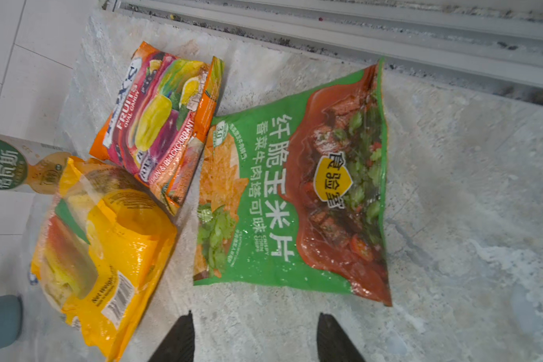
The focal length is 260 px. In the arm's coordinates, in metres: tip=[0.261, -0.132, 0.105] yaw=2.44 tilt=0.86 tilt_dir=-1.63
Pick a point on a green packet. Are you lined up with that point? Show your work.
Green packet: at (290, 187)
Going straight down, the gripper lands at: (322, 293)
Offset right in the picture ≈ -0.014 m
Offset up in the picture ≈ 0.057 m
Picture right, in the arm's axes = (cos(yaw), sin(yaw)) = (cos(2.44), sin(2.44)) = (-0.764, 0.645)
Picture up, in the arm's axes = (-sin(yaw), cos(yaw)) = (-0.645, -0.764)
Move = offset right × picture right + offset up × picture up = -0.014 × (-0.764, 0.645) + 0.057 × (-0.645, -0.764) = (-0.026, -0.053) m
Target = tip + move = (0.261, -0.132) + (-0.026, -0.053) = (0.235, -0.185) m
Length of the move = √((-0.026)² + (-0.053)²) = 0.059 m
Lined up (within 0.02 m)? 0.059 ≥ 0.02, so no
